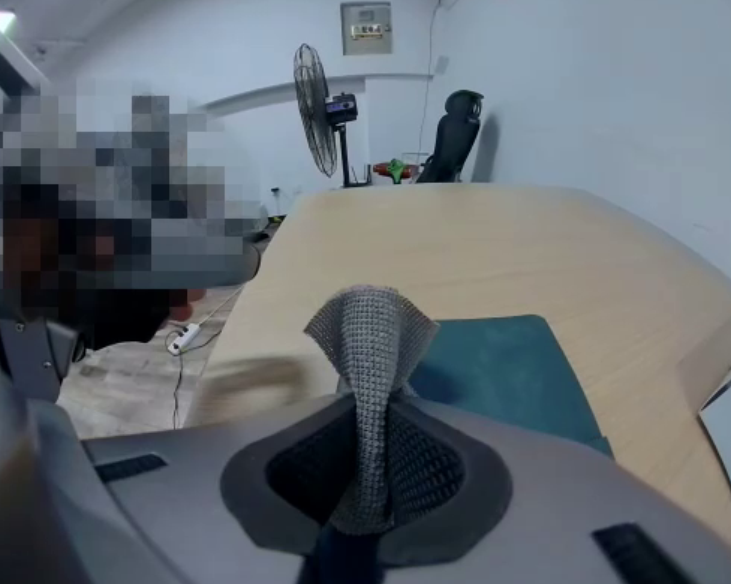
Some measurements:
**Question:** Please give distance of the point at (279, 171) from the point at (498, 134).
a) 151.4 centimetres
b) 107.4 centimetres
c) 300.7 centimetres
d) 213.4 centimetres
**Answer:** d

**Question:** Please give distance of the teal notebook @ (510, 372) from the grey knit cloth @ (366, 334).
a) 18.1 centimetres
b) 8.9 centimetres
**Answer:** b

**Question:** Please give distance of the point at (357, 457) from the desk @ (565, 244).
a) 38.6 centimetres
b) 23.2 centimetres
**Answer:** a

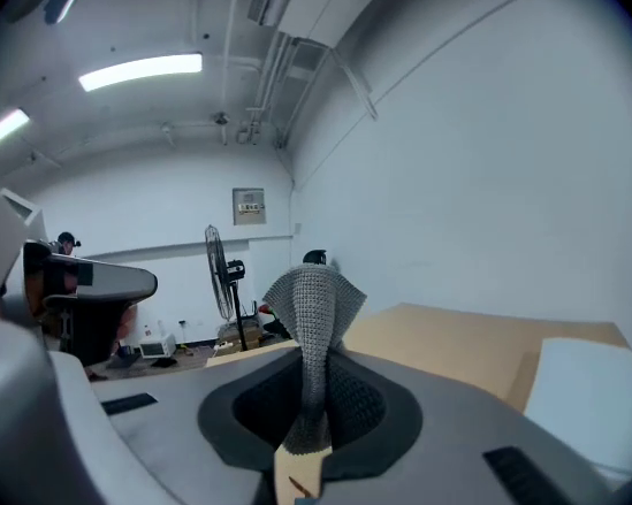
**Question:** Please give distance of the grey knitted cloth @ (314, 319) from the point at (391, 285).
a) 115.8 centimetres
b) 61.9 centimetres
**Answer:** a

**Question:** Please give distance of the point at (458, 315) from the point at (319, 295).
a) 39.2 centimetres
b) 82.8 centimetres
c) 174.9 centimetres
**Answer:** b

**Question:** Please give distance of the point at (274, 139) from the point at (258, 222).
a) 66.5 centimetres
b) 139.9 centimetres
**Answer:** b

